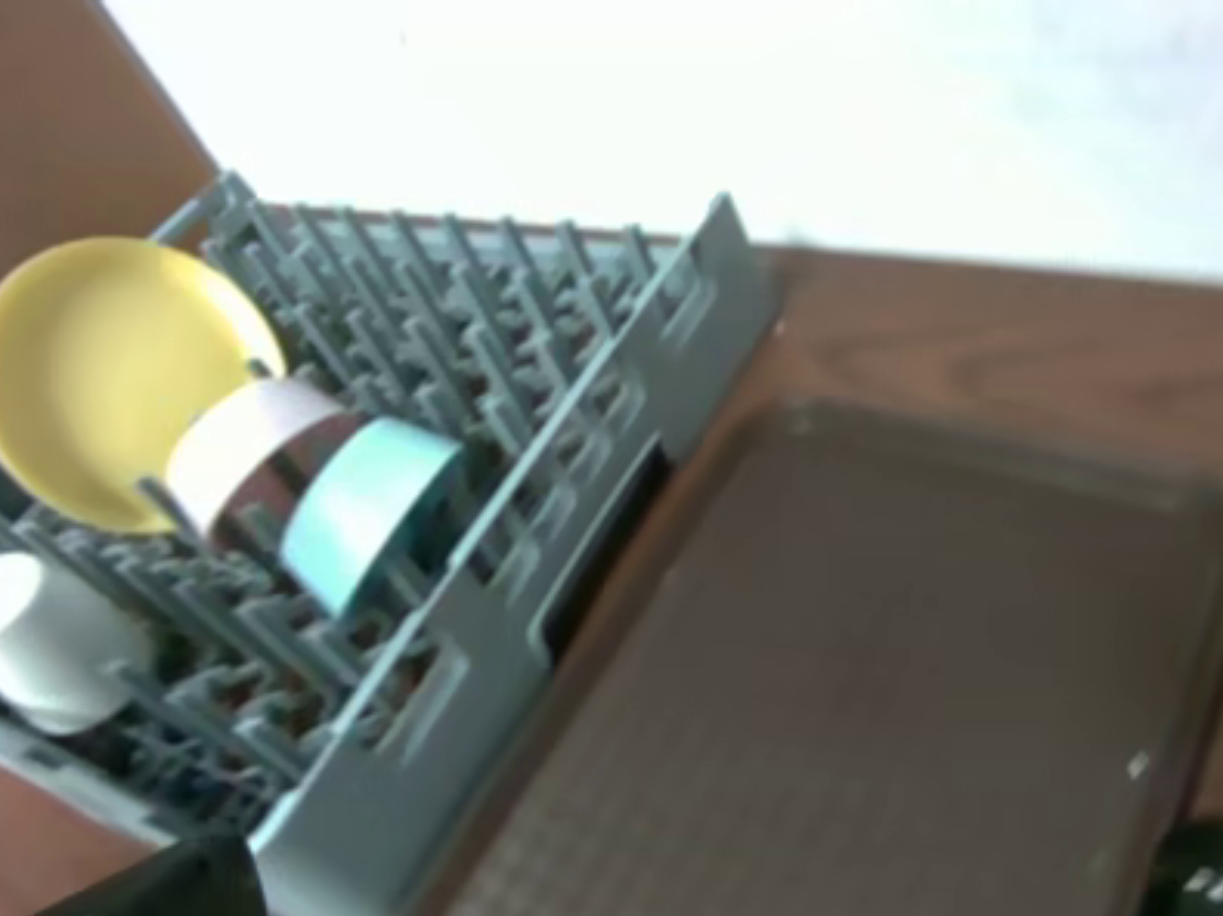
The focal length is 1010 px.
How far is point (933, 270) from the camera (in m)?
0.675
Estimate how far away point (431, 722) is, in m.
0.483
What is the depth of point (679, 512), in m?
0.595
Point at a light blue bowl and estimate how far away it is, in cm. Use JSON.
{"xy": [385, 481], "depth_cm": 50.8}
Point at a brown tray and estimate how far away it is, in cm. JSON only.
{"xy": [784, 902], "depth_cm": 44.0}
